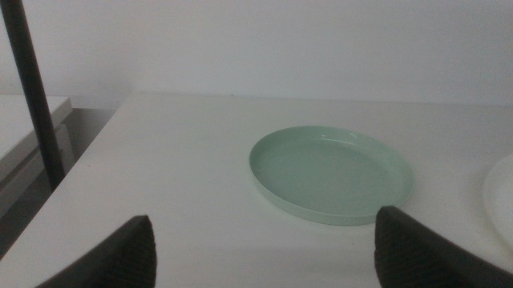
Along the approach vector, what's the offset from the TCP to the dark pole? Round it.
10 in.
Along the approach vector, what's the offset from the TCP to the green bowl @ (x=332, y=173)? Round it.
11 in.
Tell me the sideways offset of the green bowl relative to the end effector. Round it.
3 in to the right.
sideways offset the dark pole vs gripper
Round it.
9 in to the left.
